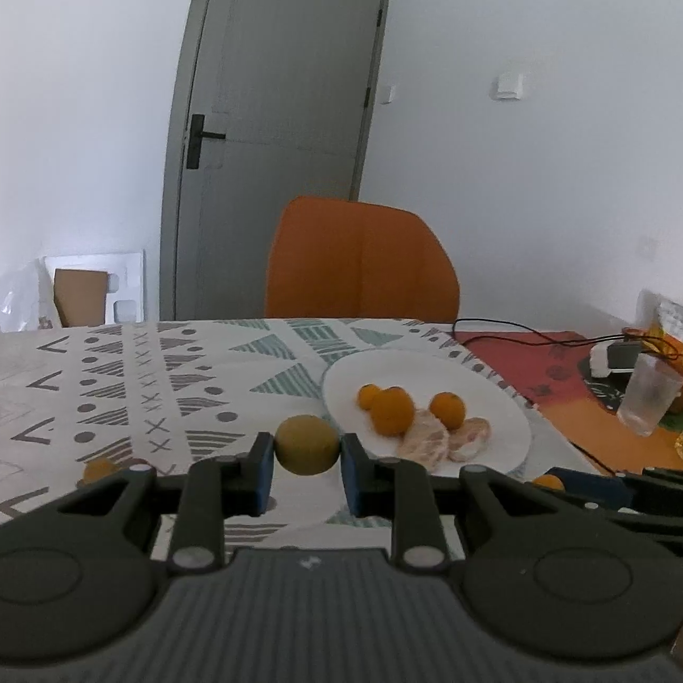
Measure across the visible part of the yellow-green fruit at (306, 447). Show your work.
True span ≈ 2.2 cm
Opposite edges: (306, 415), (306, 475)
Apparent span = 475 - 415 = 60 px
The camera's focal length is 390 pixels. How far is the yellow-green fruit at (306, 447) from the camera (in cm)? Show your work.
Distance = focal length · true span / apparent span = 390 · 2.2 / 60 = 14.3 cm
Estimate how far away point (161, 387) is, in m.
0.373
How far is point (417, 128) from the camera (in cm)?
133.6
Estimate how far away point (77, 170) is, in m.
1.289
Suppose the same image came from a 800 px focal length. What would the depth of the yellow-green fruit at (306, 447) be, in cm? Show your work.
Distance = focal length · true span / apparent span = 800 · 2.2 / 60 = 29.3 cm
